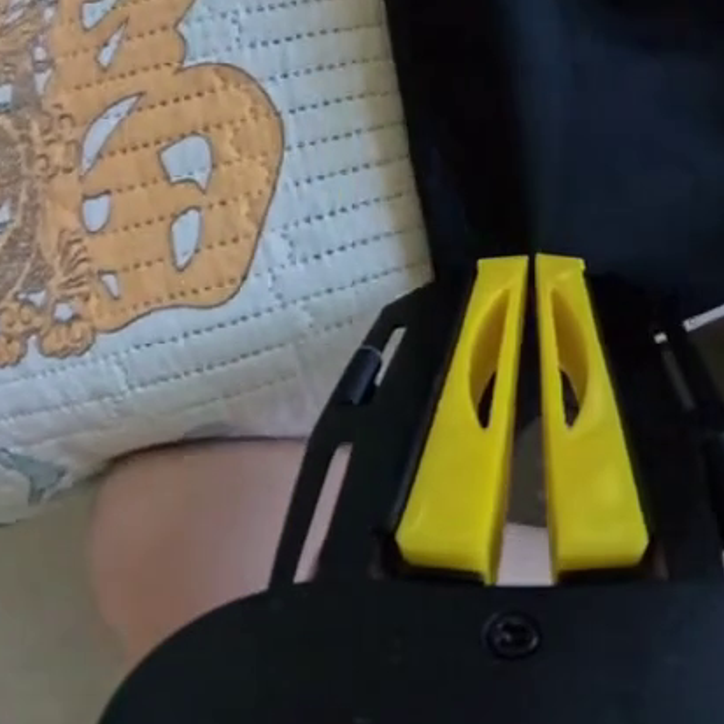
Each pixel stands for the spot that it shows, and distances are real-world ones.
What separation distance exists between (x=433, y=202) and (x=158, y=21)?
0.474ft

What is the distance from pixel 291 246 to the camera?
20.5cm

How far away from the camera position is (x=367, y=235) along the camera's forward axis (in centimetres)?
20.8

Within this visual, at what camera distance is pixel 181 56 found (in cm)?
17.9

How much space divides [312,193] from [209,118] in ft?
0.177

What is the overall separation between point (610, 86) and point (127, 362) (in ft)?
0.826

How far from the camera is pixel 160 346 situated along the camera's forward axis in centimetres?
20.6

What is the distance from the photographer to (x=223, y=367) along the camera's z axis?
215mm

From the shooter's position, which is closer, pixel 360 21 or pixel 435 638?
pixel 435 638

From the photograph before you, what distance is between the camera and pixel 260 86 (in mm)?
186

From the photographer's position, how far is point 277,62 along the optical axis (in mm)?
183

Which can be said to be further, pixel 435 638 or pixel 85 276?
pixel 85 276

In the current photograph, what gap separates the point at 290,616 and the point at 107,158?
0.633 ft

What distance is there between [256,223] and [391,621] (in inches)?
6.80

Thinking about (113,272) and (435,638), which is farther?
(113,272)

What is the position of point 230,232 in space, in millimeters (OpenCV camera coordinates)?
(-55, -50, 199)

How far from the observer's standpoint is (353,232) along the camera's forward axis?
20.7cm

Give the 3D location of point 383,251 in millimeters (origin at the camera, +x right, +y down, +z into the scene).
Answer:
(8, -47, 211)

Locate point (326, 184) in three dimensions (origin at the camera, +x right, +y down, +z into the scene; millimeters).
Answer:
(-17, -72, 200)

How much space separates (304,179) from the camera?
0.651ft

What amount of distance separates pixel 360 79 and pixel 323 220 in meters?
0.062
